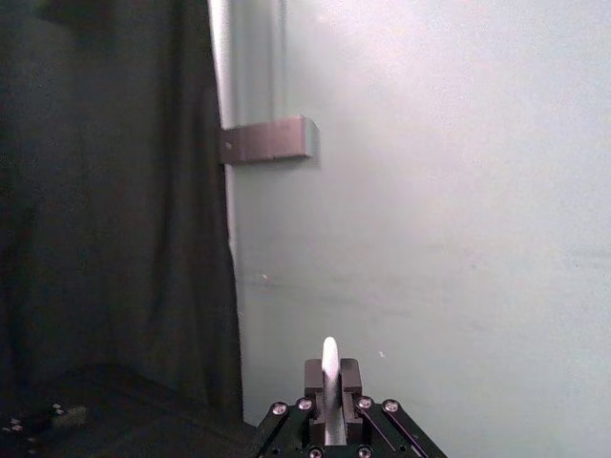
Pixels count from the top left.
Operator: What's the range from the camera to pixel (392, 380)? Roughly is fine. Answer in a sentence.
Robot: The range from the camera to pixel (392, 380) is 32 in.
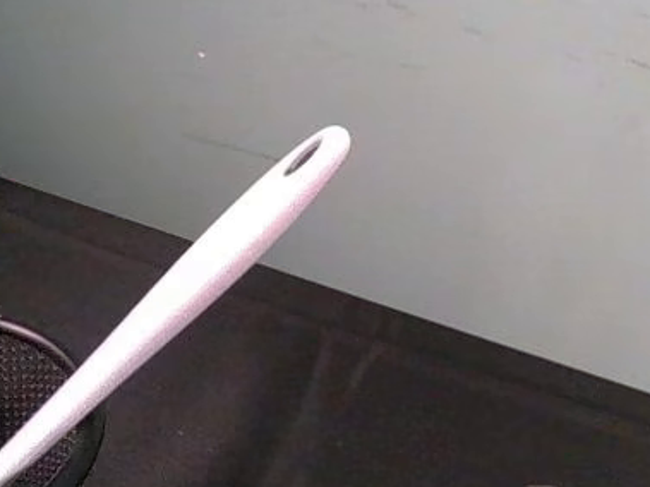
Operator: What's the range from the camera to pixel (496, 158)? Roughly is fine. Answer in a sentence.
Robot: The range from the camera to pixel (496, 158) is 26 in.
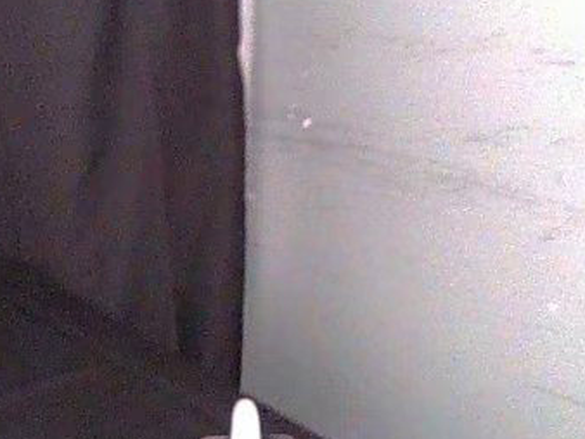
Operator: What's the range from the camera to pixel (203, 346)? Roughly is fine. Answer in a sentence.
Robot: The range from the camera to pixel (203, 346) is 38 in.
